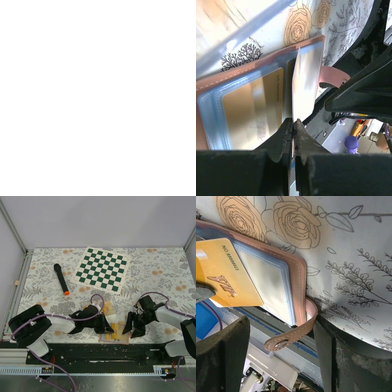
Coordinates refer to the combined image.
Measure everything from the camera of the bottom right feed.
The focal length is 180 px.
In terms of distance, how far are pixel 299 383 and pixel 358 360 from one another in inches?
24.48

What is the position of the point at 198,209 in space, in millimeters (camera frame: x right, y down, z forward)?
(-69, -61, 122)

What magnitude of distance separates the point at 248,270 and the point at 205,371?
0.08 m

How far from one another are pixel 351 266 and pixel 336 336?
0.04 metres

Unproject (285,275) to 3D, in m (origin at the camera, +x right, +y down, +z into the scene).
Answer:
(-0.006, -0.012, 0.111)

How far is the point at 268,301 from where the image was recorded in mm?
162

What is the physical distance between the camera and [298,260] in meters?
0.10

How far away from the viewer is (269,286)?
13.5 cm

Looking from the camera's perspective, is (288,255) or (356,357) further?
(288,255)

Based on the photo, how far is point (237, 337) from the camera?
0.10 metres

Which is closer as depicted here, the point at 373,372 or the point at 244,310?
the point at 373,372

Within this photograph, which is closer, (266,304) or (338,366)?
(338,366)

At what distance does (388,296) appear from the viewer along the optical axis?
3.41 inches

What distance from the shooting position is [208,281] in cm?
15.2

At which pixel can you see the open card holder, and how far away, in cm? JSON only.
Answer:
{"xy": [299, 279], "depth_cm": 11.2}

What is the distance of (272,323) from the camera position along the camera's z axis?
0.26m

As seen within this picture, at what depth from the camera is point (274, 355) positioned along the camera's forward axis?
1.940 ft

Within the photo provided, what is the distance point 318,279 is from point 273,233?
0.122 ft
